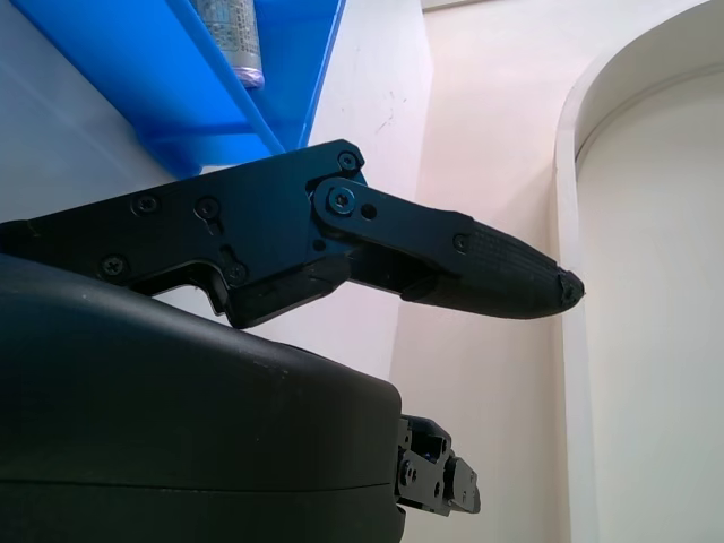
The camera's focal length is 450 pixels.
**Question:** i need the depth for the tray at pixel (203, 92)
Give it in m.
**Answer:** About 0.18 m.

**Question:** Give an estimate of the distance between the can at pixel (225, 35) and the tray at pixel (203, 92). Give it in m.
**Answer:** roughly 0.05 m

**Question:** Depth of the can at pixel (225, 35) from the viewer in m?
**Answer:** The can at pixel (225, 35) sits about 0.21 m away.

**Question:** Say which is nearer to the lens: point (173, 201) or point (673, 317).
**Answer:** Point (173, 201), it seems.

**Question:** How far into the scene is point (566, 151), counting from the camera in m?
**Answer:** Somewhere near 0.61 m.

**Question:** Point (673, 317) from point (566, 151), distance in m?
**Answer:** They're about 0.28 m apart.

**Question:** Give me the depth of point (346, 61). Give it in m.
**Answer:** 0.47 m or so.

